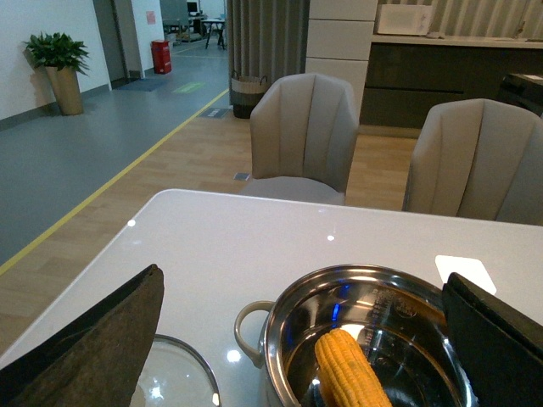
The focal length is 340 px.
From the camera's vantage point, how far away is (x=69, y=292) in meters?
0.57

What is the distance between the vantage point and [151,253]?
68.0 centimetres

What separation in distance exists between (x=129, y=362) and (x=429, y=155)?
44.69 inches

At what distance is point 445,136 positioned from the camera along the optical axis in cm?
105.2

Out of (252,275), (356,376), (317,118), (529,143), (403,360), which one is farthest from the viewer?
(317,118)

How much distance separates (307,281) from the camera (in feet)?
1.32

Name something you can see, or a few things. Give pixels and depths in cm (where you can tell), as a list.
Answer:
- pot (374, 339): 41.8 cm
- glass lid (173, 376)

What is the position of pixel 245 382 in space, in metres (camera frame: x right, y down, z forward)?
(-0.033, 0.224, 0.434)

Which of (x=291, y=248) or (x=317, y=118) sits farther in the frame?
(x=317, y=118)

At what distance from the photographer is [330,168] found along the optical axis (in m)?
1.43

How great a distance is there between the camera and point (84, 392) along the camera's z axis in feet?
0.21

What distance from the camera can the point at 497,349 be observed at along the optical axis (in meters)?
0.08

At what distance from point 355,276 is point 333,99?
1.02 meters

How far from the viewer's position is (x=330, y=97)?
129.4 centimetres

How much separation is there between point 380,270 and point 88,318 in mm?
384

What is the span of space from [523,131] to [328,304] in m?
0.96

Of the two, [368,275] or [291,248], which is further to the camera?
[291,248]

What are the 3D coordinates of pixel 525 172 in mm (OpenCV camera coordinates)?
(767, -110, 1012)
